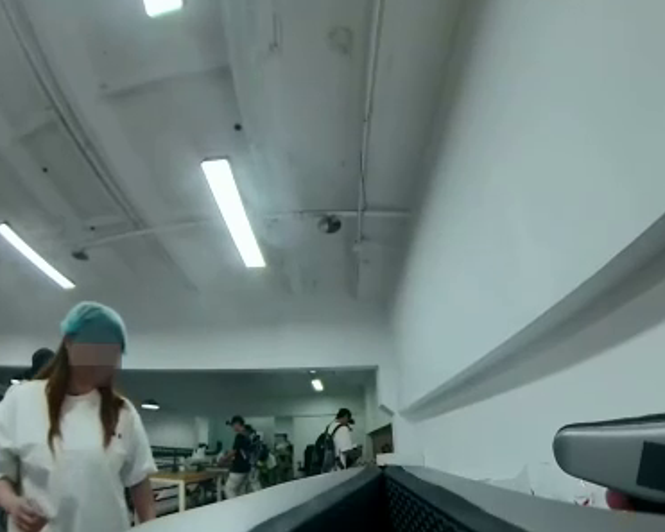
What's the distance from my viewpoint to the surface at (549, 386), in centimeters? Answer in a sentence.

The range from the camera to the surface at (549, 386) is 74.2 centimeters.

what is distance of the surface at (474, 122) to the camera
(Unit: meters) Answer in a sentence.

The depth of the surface at (474, 122) is 1.182 meters.

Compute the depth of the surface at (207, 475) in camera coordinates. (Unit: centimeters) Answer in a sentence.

From where the picture was taken, the surface at (207, 475) is about 292.1 centimeters away.

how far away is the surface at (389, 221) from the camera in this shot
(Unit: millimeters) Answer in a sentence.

Looking through the camera, the surface at (389, 221) is about 2599 millimeters away.

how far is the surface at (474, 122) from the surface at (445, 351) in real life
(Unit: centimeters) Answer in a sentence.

The actual distance between the surface at (445, 351) and the surface at (474, 122) is close to 125.8 centimeters.

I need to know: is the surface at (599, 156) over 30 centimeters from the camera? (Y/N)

Y

